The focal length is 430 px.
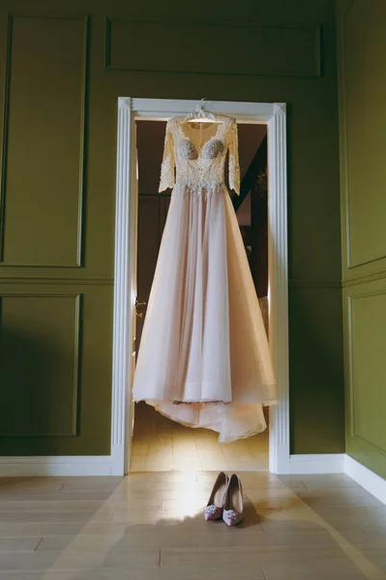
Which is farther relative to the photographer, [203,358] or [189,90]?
[189,90]

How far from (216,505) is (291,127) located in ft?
6.76

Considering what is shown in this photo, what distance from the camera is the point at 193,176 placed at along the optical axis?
7.67 feet

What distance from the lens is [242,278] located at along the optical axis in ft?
7.26

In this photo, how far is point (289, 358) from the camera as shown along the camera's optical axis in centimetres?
242

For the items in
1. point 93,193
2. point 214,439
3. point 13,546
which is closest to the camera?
point 13,546

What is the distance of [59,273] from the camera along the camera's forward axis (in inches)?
93.5

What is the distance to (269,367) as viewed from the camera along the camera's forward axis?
7.22ft

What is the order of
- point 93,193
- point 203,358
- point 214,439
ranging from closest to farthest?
point 203,358 < point 93,193 < point 214,439

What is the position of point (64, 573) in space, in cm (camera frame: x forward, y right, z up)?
(138, -41, -91)

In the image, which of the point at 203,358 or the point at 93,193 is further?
the point at 93,193

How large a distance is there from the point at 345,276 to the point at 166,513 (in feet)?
5.03

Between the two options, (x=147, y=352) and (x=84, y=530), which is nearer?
(x=84, y=530)

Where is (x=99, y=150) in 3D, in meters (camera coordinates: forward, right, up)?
(2.45, -0.54, 0.80)

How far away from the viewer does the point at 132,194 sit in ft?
8.07

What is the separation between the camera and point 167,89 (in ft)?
8.17

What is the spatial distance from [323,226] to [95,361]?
4.97ft

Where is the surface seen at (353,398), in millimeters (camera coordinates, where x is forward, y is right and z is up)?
(2328, 873, -589)

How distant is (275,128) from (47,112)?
131 cm

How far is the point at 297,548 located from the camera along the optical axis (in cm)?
154

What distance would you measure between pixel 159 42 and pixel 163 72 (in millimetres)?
181

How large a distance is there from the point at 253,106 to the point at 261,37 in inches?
17.0

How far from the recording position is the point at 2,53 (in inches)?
96.2
